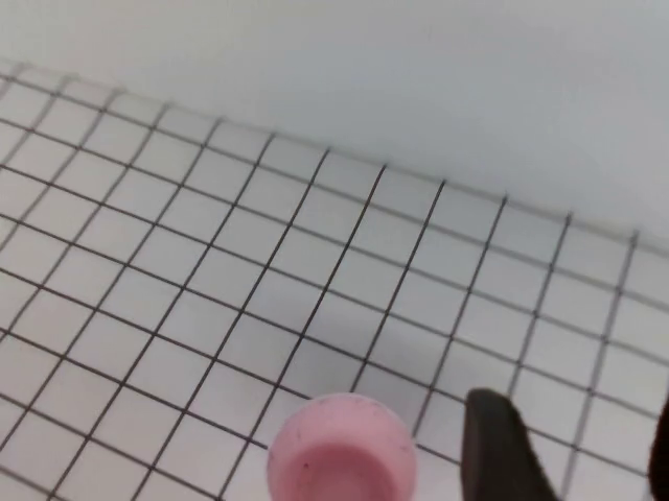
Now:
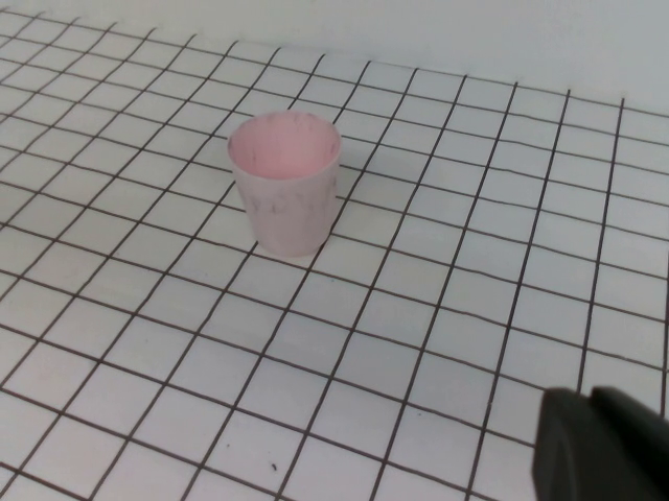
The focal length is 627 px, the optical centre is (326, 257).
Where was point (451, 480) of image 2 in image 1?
out of view
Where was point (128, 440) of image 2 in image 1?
out of view
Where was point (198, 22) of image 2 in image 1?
[221, 112]
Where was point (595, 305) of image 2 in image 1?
out of view
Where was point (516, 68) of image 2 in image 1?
[627, 233]
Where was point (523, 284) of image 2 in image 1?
out of view
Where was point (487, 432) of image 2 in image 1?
out of view
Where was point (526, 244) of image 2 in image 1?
out of view
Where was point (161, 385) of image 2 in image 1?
out of view
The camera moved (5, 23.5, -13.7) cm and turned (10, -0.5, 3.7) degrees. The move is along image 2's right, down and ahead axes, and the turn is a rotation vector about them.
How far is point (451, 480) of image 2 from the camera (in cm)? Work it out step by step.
In image 1: out of view, so can't triangulate
Estimated depth ≈ 36.9 cm
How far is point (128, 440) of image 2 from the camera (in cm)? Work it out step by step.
In image 1: out of view, so can't triangulate
Estimated depth ≈ 38.7 cm
